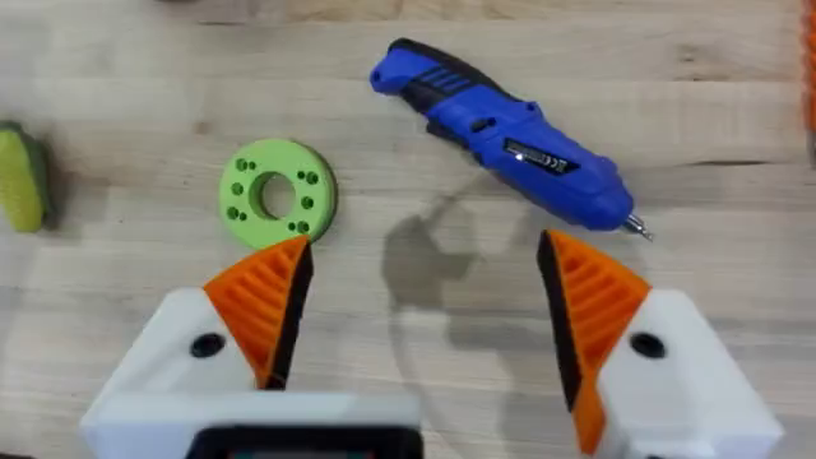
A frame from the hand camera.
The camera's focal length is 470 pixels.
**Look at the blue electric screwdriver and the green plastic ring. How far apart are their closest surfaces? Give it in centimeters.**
7

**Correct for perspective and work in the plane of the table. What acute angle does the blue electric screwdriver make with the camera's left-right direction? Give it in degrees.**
35

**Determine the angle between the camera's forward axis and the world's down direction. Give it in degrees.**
8

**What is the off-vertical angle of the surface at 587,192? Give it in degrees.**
81

